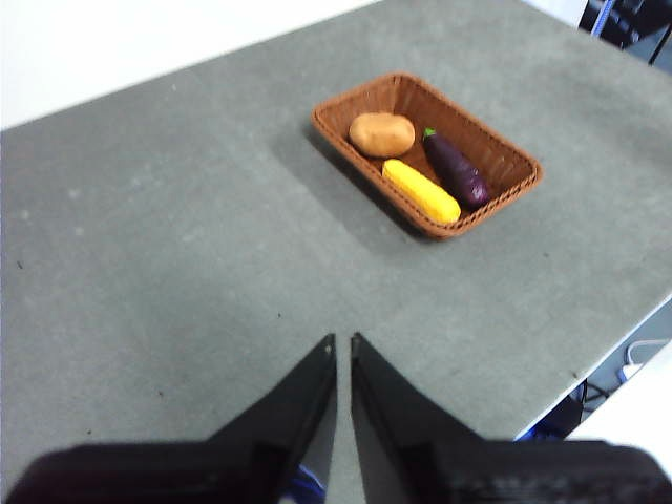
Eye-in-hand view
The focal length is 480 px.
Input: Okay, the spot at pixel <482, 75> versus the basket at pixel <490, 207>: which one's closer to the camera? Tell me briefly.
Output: The basket at pixel <490, 207> sits closer.
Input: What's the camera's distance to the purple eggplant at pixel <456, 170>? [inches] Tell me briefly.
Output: The depth is 25.5 inches.
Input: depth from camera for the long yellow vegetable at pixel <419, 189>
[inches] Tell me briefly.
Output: The depth is 23.5 inches.
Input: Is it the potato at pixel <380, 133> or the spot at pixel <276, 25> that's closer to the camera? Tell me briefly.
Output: The closer one is the potato at pixel <380, 133>.
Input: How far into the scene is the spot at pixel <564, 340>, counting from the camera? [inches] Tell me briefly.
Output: Looks like 21.2 inches.
